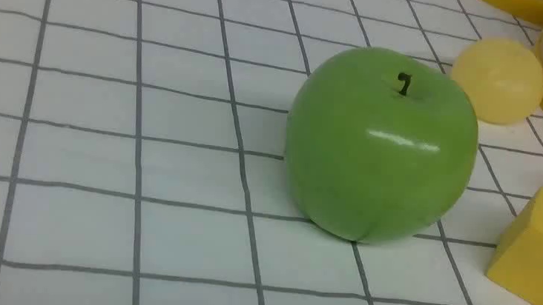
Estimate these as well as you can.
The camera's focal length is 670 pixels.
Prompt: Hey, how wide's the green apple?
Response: The green apple has a width of 0.076 m.

